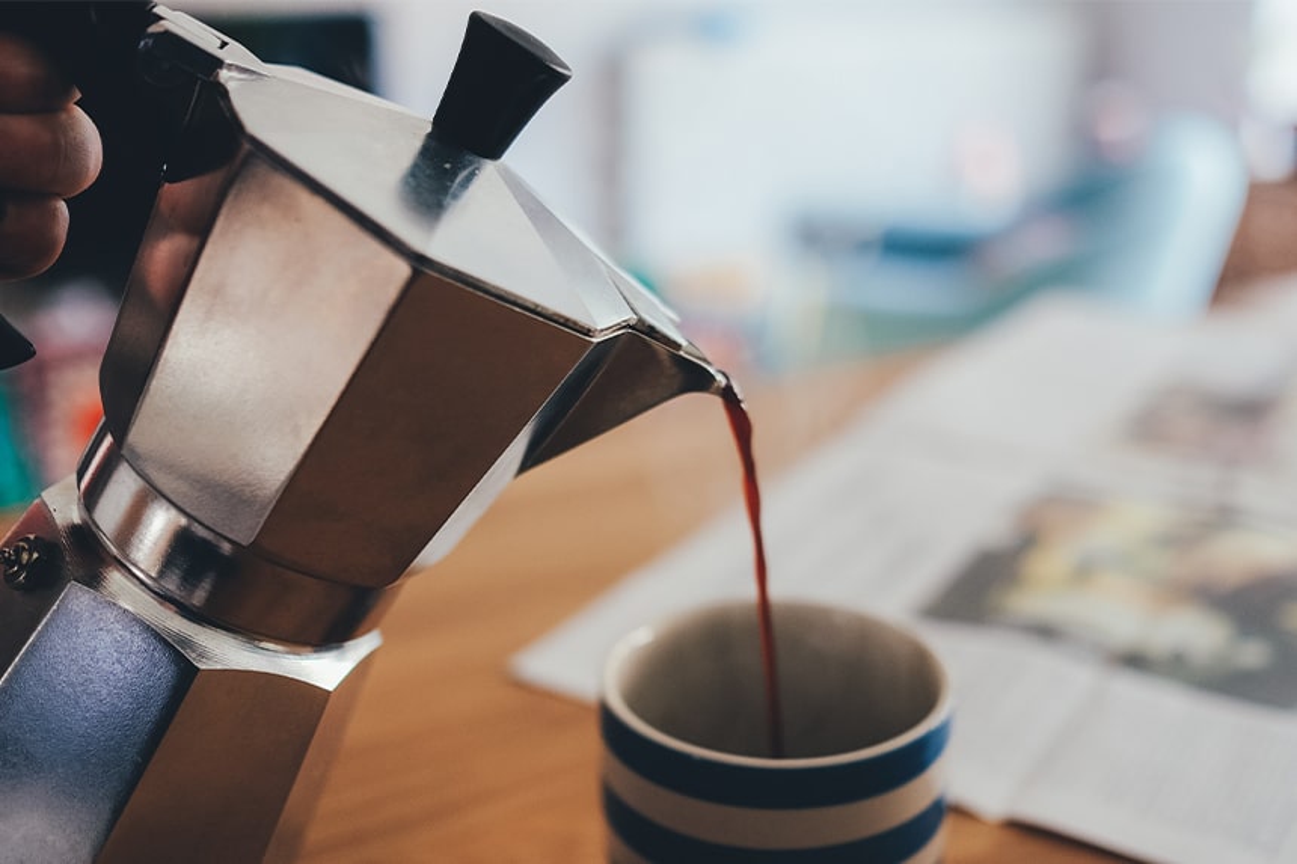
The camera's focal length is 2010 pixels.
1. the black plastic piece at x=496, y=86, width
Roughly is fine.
About 2cm.
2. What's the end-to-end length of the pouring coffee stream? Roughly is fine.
About 9cm.
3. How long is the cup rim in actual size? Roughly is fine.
About 8cm.
